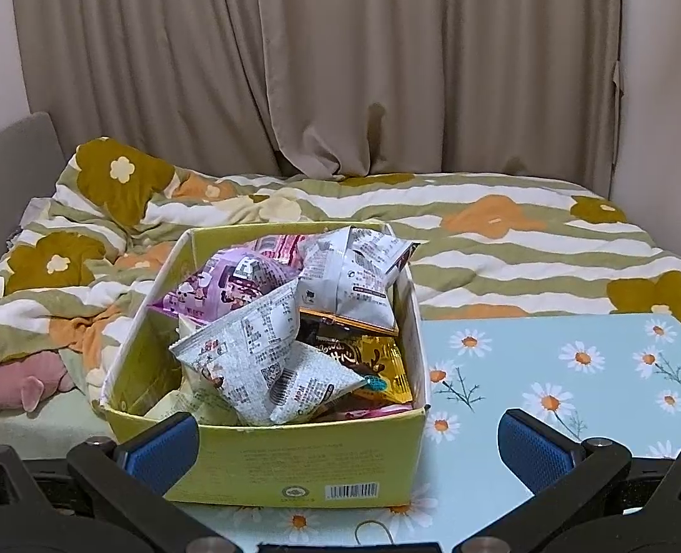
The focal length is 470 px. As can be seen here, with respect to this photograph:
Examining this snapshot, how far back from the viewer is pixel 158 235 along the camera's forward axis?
1.21m

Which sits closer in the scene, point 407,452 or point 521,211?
point 407,452

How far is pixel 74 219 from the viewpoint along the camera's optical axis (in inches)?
46.42

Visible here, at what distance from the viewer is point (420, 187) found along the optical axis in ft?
4.39

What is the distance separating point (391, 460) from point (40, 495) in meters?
0.29

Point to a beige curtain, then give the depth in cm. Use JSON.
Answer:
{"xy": [356, 19], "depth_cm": 130.0}

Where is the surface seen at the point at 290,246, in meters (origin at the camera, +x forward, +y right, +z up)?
(0.477, -0.051, 0.031)

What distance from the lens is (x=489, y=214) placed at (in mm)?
1203

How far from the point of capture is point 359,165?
153.5 cm

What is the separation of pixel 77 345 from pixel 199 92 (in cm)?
101.7

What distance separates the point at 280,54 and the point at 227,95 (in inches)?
10.14

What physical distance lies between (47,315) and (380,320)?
0.78 m

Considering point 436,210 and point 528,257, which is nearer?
point 528,257

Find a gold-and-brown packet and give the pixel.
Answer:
(362,359)

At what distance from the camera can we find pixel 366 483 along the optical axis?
1.089 ft

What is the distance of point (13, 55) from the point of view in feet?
4.15

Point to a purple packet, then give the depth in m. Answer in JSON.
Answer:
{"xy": [212, 293], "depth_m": 0.388}

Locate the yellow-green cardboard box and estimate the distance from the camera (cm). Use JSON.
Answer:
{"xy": [307, 468], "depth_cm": 31.4}

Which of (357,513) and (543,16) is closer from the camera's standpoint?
(357,513)

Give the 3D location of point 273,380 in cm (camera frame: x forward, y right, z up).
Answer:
(29.6, -4.4, -6.7)

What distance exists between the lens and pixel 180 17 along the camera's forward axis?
1.31 meters
